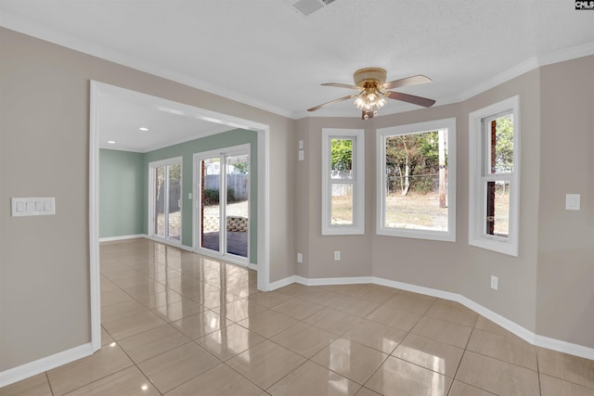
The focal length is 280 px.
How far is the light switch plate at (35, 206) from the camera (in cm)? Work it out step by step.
Edges: (11, 207), (55, 206)
Physical span ≈ 32.3 cm
Apparent span = √((55 - 11)² + (207 - 206)²) = 44 px
Depth = focal length · physical span / apparent span = 280 · 32.3 / 44 = 205.5 cm
